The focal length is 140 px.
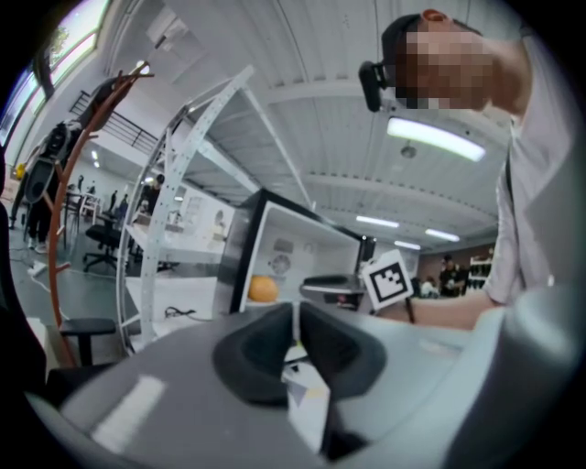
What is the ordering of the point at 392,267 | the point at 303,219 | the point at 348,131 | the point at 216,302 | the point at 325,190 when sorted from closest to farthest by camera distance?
the point at 392,267, the point at 303,219, the point at 216,302, the point at 348,131, the point at 325,190

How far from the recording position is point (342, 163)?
230.2cm

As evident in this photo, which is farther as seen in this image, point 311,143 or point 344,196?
point 344,196

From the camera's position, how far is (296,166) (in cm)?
238.2

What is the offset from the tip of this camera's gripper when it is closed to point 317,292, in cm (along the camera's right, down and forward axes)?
(3.1, 4.7, 11.5)

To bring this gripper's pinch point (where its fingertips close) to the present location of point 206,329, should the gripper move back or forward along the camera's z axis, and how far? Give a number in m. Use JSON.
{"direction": "back", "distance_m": 0.053}

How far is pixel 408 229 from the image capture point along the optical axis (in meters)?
3.966

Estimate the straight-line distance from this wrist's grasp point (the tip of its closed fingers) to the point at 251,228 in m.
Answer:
0.188

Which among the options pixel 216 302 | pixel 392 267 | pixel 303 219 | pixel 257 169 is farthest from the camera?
pixel 257 169

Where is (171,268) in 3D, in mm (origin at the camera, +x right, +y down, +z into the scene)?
(-1086, 305, 959)

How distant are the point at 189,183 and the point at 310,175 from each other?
2.517 m

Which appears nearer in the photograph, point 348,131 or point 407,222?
point 348,131

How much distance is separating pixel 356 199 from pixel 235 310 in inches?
150.61

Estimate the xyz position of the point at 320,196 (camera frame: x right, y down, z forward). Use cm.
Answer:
(76.9, -111.4, 391.5)

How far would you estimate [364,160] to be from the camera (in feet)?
6.697

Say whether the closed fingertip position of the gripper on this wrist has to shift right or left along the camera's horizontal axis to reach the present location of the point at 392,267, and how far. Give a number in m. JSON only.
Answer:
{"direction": "right", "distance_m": 0.135}

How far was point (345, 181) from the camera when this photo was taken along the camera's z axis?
2685 millimetres

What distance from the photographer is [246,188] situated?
709 mm

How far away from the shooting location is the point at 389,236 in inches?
190.01

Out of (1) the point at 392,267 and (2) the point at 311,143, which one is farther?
(2) the point at 311,143

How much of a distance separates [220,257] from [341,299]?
22.96 inches

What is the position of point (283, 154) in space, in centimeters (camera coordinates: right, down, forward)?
(-8.7, -61.5, 96.7)

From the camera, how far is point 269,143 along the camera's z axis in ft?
2.849

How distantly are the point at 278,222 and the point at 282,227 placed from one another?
0.081m

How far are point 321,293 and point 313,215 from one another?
0.197m

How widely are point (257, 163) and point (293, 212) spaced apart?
3.675 feet

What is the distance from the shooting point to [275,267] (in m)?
0.514
